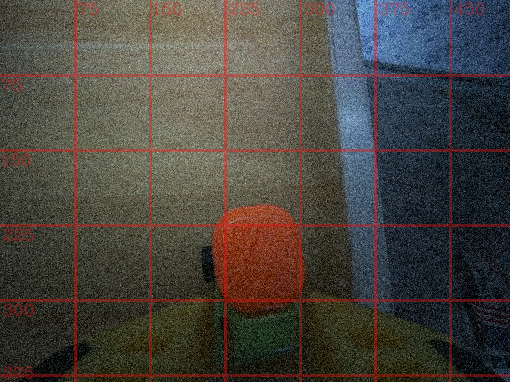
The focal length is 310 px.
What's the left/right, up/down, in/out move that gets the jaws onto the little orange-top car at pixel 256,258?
0.0 inches left; 0.8 inches up; 0.1 inches back
